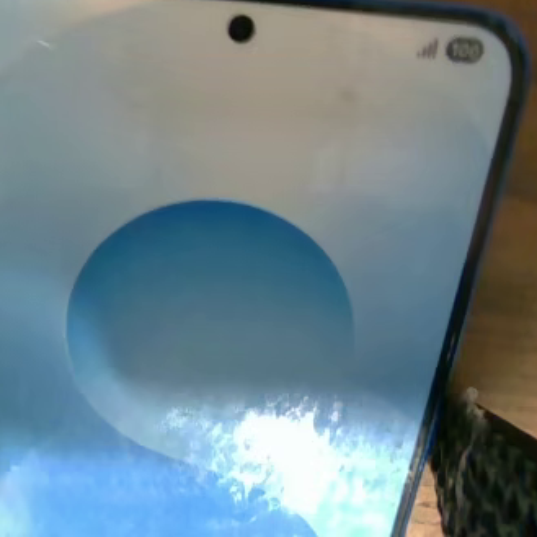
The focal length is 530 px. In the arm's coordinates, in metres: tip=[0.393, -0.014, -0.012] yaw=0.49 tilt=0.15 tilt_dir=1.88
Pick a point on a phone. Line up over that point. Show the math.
Phone: pixel (232, 139)
Where the gripper would land: (205, 431)
Offset right in the image ≈ 0.003 m
Offset up in the image ≈ 0.053 m
Image right, in the arm's axes = (cos(yaw), sin(yaw)) = (cos(0.49), sin(0.49)) = (0.882, 0.471)
Image up, in the arm's axes = (-sin(yaw), cos(yaw)) = (-0.471, 0.882)
Move = offset right × image right + offset up × image up = 0.003 × (0.882, 0.471) + 0.053 × (-0.471, 0.882) = (-0.022, 0.048) m
Target = tip + move = (0.393, -0.014) + (-0.022, 0.048) = (0.371, 0.034) m
Length of the move = √((-0.022)² + 0.048²) = 0.053 m
Lined up before the move (within 0.02 m)? 0.053 ≥ 0.02, so no
